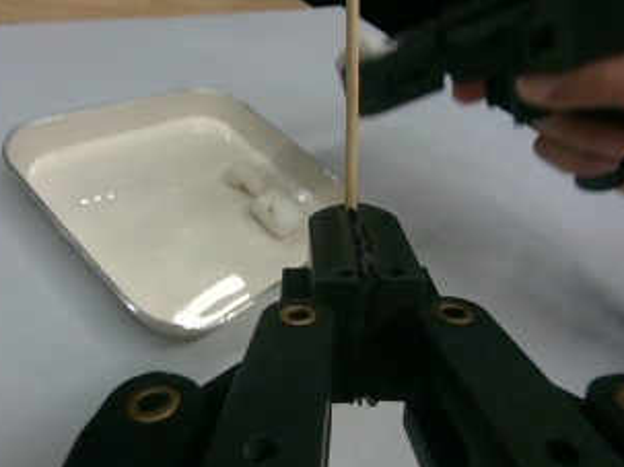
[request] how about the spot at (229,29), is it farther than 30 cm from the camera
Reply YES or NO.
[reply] YES
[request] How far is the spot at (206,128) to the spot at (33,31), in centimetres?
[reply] 15.2 cm
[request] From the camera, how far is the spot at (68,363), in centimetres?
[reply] 17.0 cm
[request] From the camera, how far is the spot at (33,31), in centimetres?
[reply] 31.8 cm
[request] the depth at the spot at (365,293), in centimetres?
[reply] 8.1 cm
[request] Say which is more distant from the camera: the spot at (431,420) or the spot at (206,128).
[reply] The spot at (206,128)
